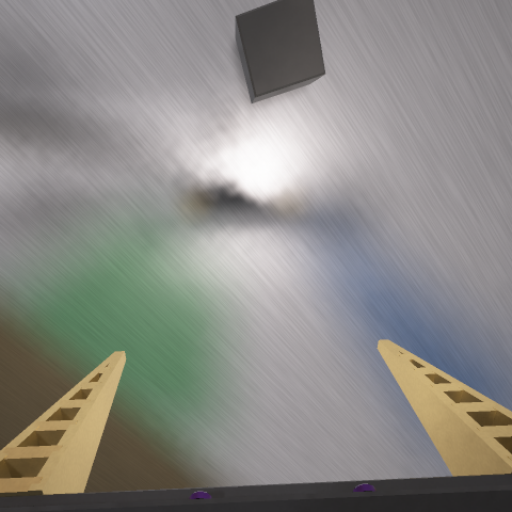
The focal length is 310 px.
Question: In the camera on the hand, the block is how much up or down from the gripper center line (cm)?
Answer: Up by 12.6 cm

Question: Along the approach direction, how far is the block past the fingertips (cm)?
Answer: 8.0 cm

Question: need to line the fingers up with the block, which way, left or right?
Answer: Right

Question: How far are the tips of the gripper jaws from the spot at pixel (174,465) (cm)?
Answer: 28.0 cm

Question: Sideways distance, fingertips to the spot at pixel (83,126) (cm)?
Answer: Left by 10.5 cm

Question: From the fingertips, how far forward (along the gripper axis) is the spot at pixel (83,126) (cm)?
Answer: 12.4 cm

